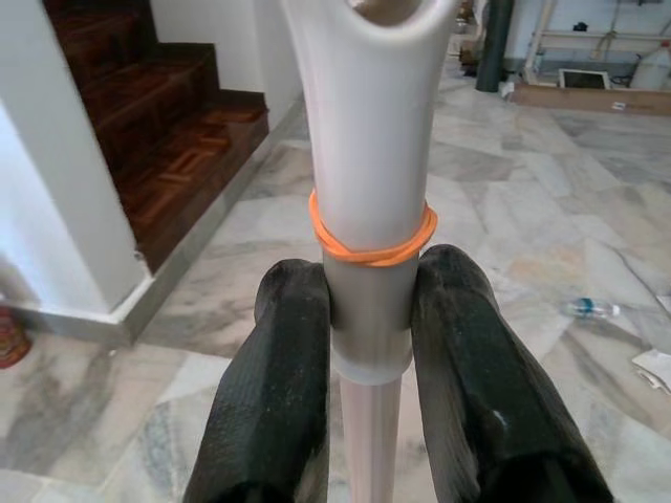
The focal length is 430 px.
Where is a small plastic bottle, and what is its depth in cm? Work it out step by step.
Location: (583, 308)
Endpoints: (564, 308), (620, 308)
Size in the image = 620 − 564 = 56 px
Real size ≈ 13.9 cm
Depth = focal length × real size / size in the image = 430 × 13.9 / 56 = 106.7 cm
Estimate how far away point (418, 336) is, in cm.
8.7
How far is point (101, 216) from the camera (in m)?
0.888
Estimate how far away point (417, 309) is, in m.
0.088
